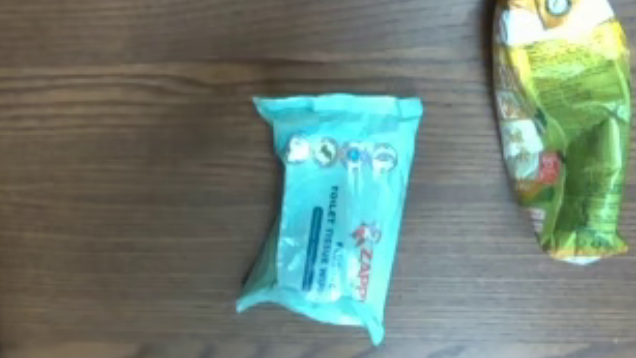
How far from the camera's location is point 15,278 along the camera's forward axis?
0.400 m

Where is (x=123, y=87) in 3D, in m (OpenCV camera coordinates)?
(-0.106, -0.050, 0.366)

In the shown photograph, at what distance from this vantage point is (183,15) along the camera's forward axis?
35.4 cm

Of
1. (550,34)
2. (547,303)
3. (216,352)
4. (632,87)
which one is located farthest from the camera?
(216,352)

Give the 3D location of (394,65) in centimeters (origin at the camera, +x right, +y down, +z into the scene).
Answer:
(4.0, -6.0, 34.9)

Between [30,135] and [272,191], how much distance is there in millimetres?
141

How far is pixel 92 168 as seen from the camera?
1.243 ft

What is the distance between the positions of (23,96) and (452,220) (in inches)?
9.70

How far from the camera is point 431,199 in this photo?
0.364 metres

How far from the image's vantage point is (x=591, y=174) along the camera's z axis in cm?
29.9

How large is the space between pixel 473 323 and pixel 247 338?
0.128 metres

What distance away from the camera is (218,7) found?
351mm

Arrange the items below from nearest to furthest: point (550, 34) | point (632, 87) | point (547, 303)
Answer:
1. point (550, 34)
2. point (632, 87)
3. point (547, 303)

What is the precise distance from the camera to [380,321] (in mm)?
366

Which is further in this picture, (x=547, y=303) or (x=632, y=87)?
(x=547, y=303)

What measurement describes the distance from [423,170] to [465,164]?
2.2 centimetres

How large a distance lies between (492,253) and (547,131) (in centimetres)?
8.3

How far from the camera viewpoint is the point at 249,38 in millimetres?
353

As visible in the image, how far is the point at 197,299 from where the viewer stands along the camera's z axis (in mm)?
391

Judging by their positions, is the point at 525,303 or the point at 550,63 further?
the point at 525,303

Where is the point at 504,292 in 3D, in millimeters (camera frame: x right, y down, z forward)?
(102, 62, 373)

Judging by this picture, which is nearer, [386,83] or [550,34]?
[550,34]

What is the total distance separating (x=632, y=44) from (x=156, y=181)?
0.262 meters
